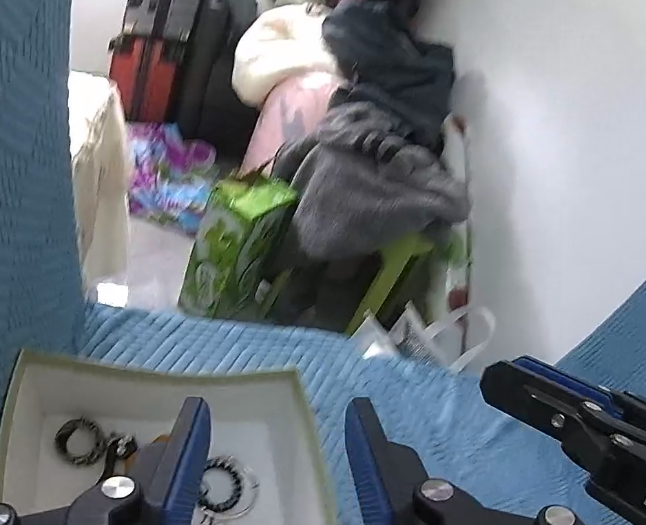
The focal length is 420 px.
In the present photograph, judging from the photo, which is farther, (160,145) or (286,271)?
(160,145)

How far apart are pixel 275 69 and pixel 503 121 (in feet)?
1.974

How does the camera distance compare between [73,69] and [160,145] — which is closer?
[160,145]

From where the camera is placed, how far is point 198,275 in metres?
0.917

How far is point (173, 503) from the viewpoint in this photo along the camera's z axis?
0.070 meters

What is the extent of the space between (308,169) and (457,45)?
694 mm

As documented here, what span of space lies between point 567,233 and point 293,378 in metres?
0.674

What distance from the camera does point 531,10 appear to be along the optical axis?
858 millimetres

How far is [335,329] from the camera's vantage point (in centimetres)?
113.9

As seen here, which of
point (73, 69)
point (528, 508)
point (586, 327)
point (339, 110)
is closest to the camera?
point (528, 508)

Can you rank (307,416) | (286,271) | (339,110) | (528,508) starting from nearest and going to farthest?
(307,416) < (528,508) < (339,110) < (286,271)

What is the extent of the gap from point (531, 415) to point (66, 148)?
365 millimetres

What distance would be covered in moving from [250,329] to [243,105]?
3.428ft

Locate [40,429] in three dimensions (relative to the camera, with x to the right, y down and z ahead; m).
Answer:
(-0.256, 0.149, 0.302)

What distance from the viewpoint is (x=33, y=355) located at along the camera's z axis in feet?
0.872

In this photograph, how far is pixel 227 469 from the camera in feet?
1.180

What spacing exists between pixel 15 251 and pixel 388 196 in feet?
2.090

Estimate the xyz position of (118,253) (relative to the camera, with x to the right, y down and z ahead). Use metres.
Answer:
(-0.428, -0.024, 0.822)

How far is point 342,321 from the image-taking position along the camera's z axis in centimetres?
116.8

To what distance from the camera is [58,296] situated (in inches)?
13.21

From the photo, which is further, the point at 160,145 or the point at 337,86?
the point at 160,145

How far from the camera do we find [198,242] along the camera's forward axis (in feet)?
2.888

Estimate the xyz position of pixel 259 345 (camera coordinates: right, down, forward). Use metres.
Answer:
(-0.075, 0.099, 0.495)
